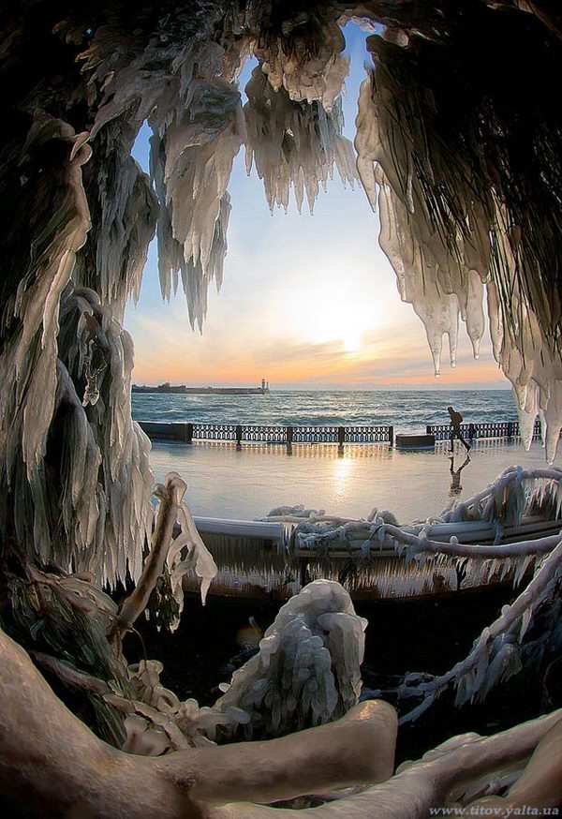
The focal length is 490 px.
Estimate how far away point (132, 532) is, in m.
0.96
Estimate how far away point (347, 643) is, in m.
1.14
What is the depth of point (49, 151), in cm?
67.4
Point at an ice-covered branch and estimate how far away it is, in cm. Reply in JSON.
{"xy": [155, 553], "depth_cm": 101.0}
